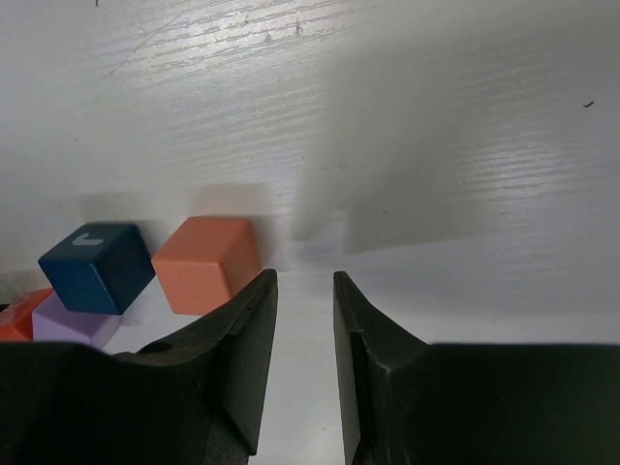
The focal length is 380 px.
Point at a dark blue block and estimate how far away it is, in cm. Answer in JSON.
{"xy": [98, 270], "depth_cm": 15.2}
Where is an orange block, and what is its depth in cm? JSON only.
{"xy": [207, 261], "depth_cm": 13.6}
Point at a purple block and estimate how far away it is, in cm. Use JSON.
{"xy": [54, 324], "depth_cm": 17.9}
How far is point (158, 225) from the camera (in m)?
0.170
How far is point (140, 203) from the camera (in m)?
0.165
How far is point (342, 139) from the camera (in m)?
0.131
